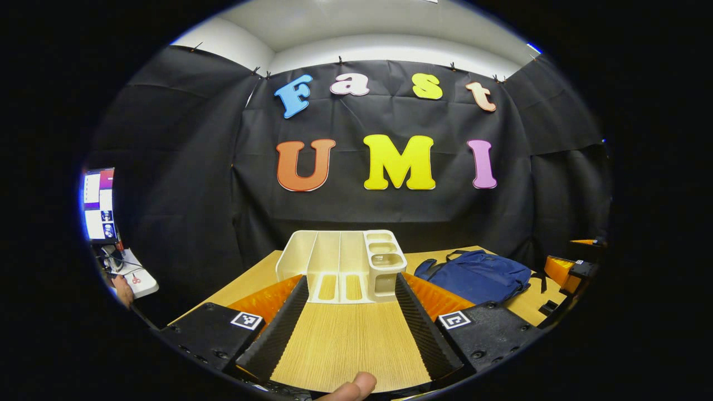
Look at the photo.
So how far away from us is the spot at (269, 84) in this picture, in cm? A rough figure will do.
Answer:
83 cm from the camera.
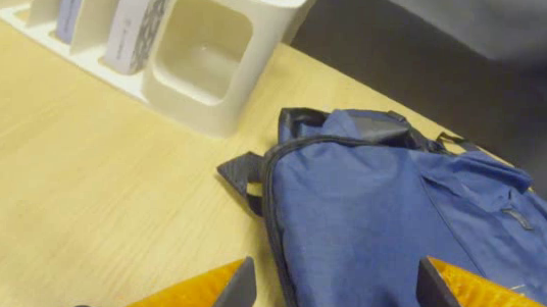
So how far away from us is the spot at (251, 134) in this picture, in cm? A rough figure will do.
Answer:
35 cm from the camera.
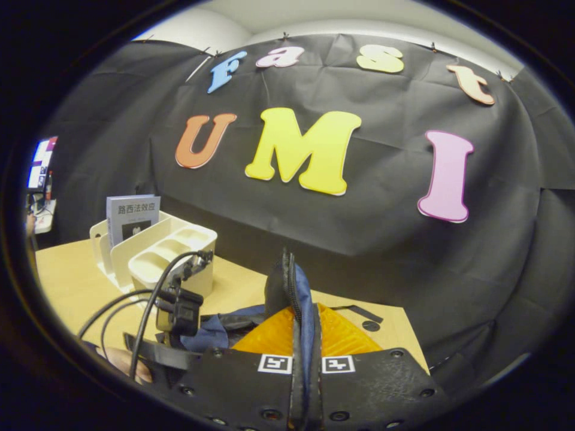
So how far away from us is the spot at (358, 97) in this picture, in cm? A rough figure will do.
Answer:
56 cm from the camera.
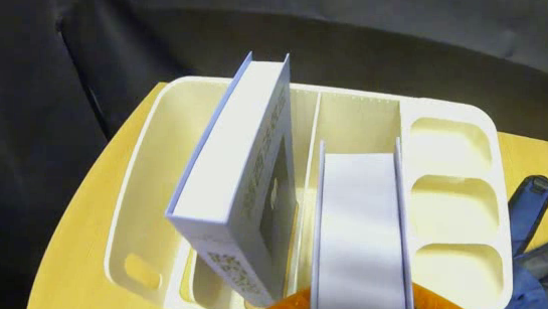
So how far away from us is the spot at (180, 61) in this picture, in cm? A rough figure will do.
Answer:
58 cm from the camera.
